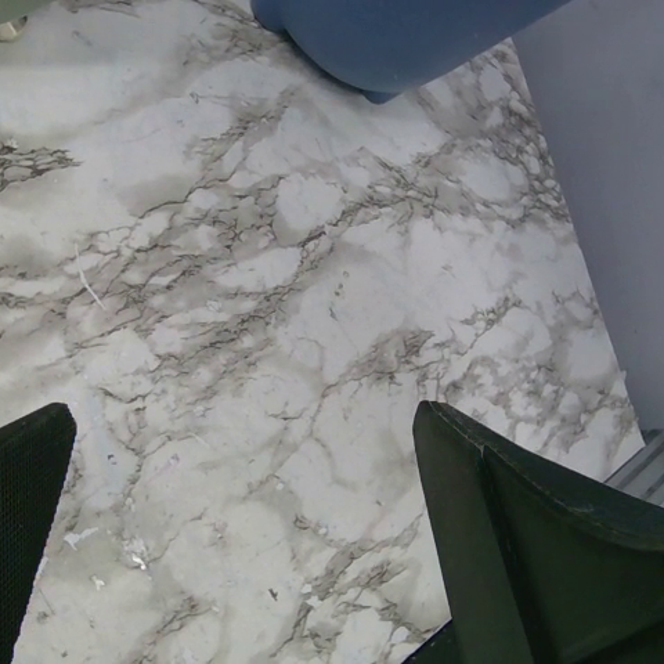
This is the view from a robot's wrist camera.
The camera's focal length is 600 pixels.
Could you tell me how far to the left or right the blue bin at pixel (385, 44) is from the fingers? Answer: 3.6in to the right
Still short of the blue bin at pixel (385, 44) after the jaws advance 9in straight ahead? Answer: yes
